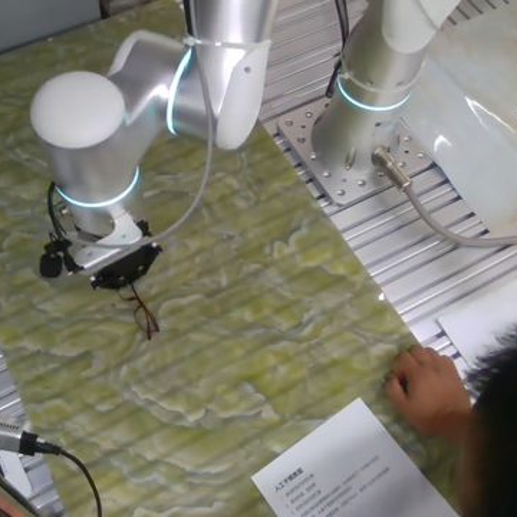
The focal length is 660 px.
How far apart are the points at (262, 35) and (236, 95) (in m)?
0.067
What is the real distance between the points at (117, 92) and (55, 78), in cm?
6.0
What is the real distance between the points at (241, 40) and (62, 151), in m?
0.218
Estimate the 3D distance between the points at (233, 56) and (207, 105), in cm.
5.8
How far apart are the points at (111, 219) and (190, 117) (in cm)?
15.9
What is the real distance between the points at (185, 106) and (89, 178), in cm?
13.1
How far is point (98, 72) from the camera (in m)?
0.649
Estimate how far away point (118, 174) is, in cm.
72.8
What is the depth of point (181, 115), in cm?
73.2
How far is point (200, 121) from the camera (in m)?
0.727
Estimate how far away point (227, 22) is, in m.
0.680
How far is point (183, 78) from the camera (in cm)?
72.0
